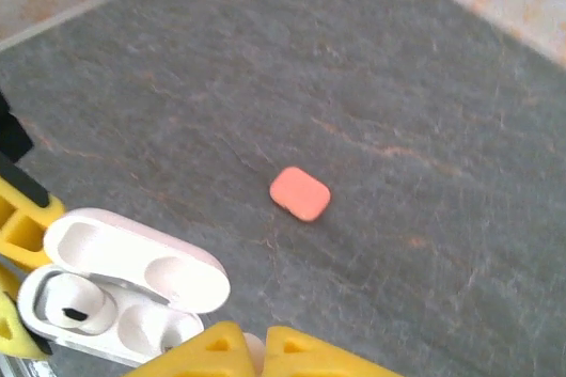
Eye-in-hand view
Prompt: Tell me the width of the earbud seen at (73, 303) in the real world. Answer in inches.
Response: 0.6 inches

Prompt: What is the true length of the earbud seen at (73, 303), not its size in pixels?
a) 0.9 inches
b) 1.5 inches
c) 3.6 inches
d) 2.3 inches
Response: a

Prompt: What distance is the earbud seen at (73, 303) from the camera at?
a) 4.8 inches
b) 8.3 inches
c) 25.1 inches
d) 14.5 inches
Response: a

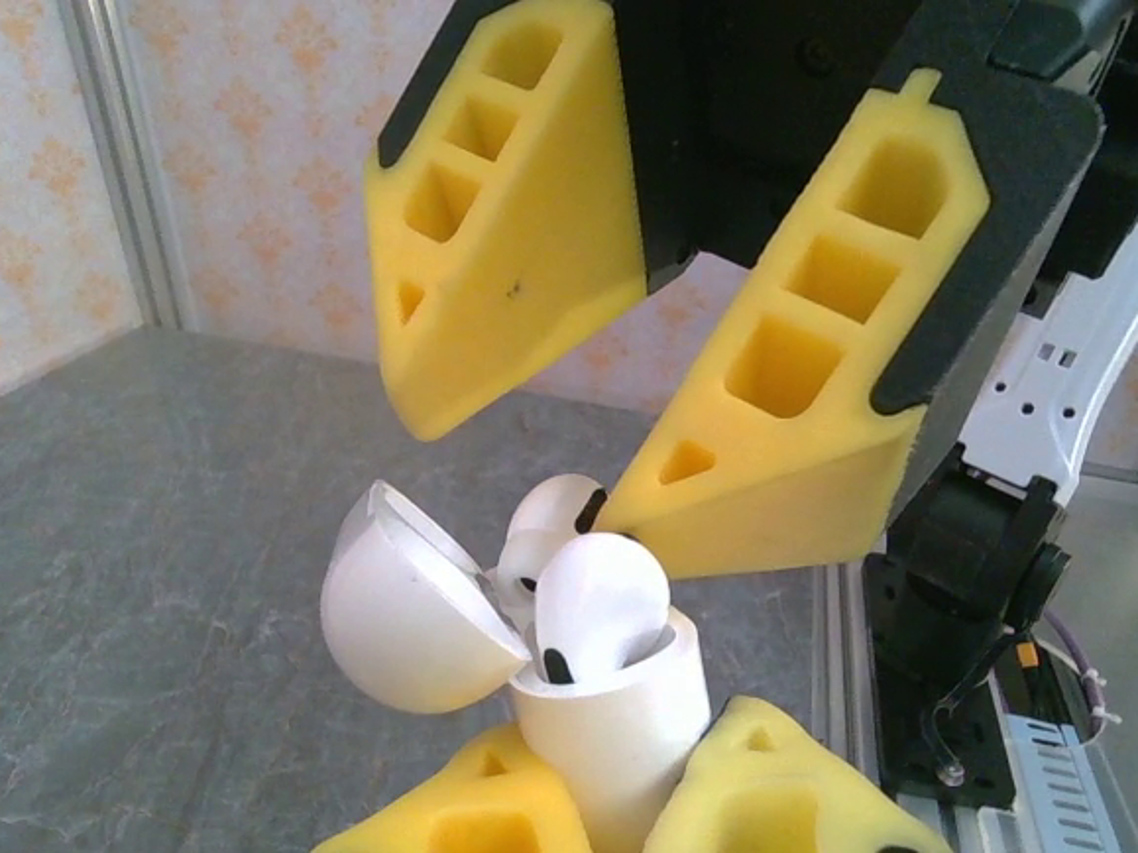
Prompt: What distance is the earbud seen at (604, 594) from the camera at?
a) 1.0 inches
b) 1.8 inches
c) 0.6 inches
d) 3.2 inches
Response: d

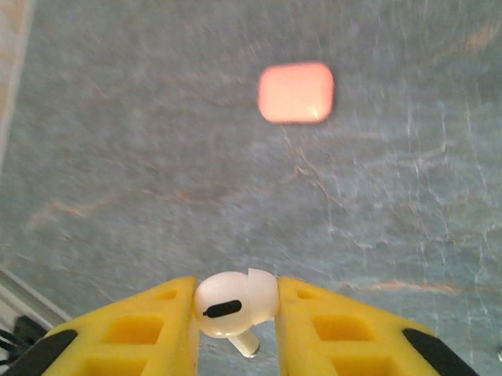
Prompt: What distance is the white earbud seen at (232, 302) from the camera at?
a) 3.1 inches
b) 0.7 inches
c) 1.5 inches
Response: a

